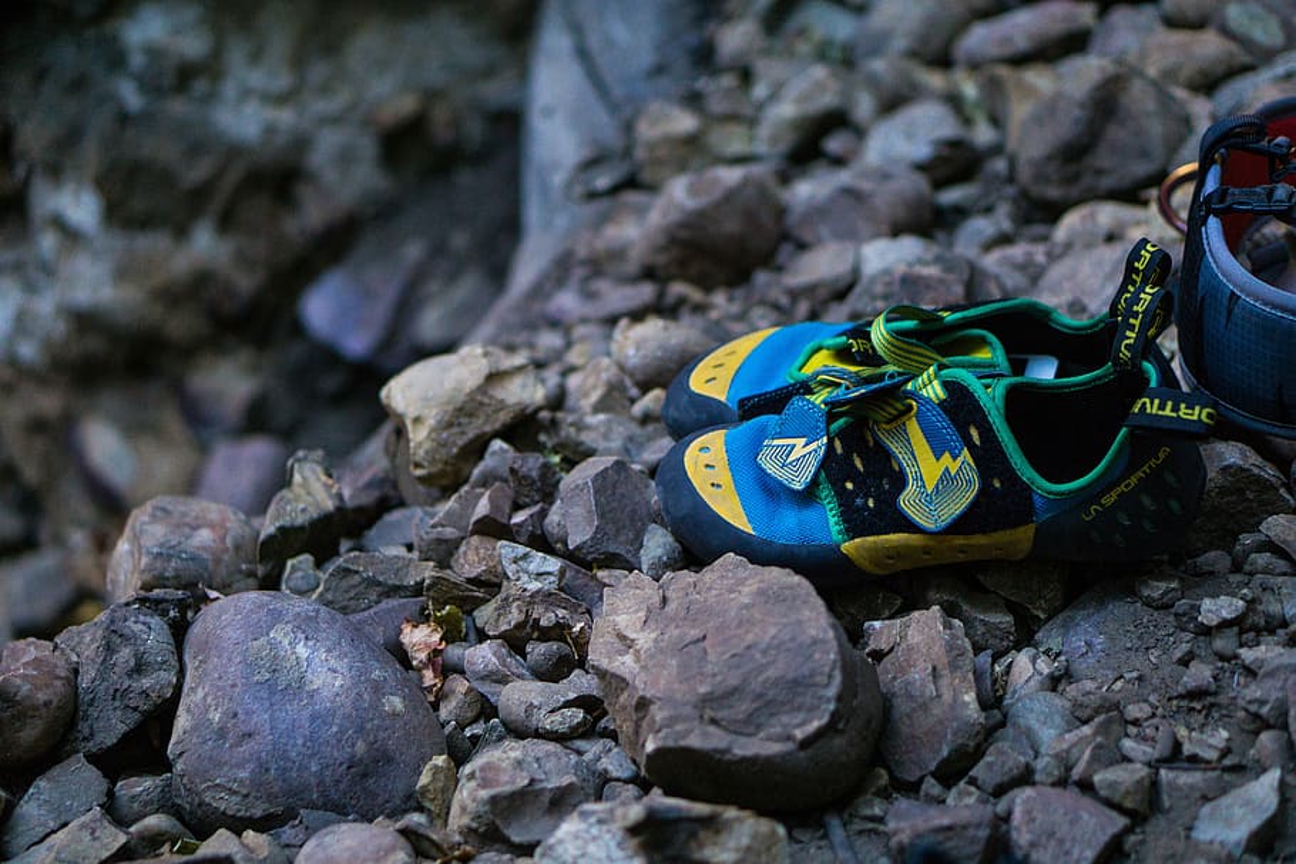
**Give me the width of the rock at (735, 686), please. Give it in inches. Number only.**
4.7

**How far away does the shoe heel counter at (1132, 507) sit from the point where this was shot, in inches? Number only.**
29.4

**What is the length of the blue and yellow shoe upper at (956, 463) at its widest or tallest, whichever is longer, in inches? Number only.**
9.6

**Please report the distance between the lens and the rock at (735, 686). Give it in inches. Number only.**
27.0

